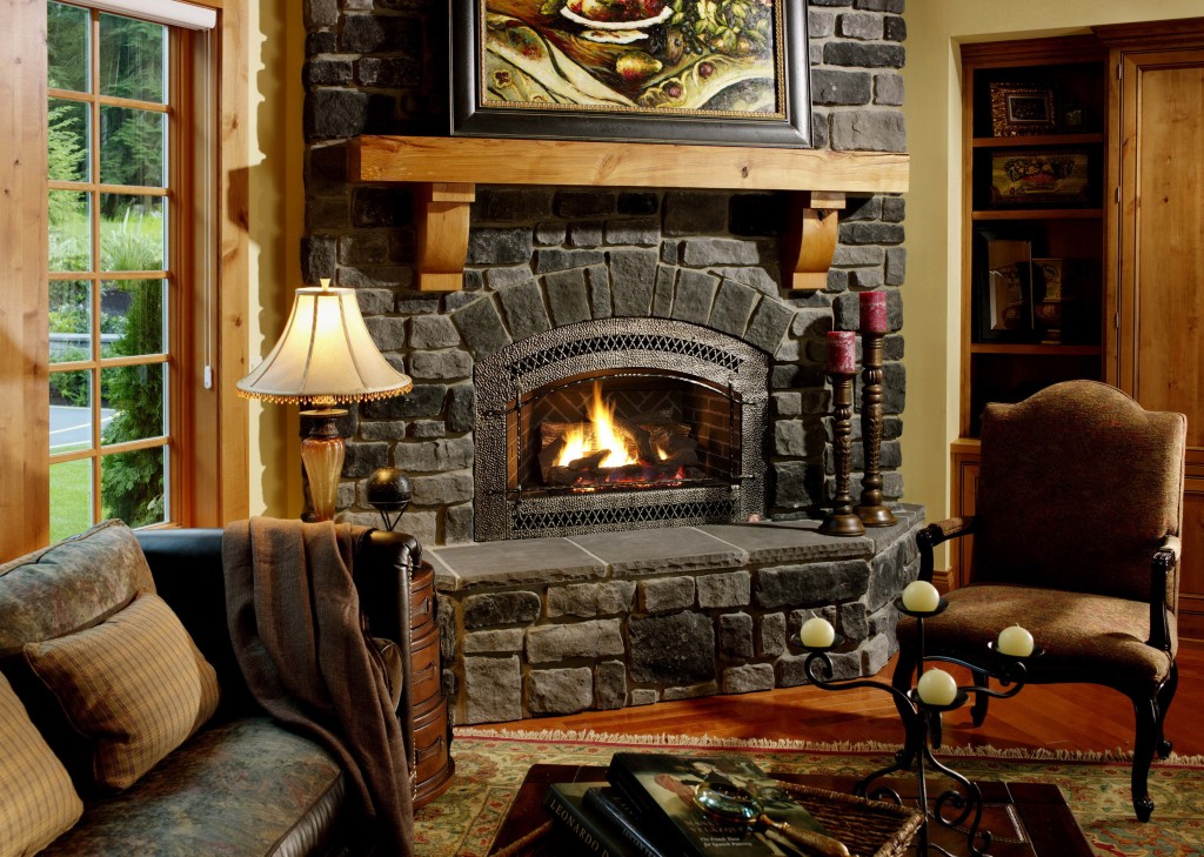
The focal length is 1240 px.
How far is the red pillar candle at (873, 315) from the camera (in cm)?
419.5
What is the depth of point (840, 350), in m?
4.164
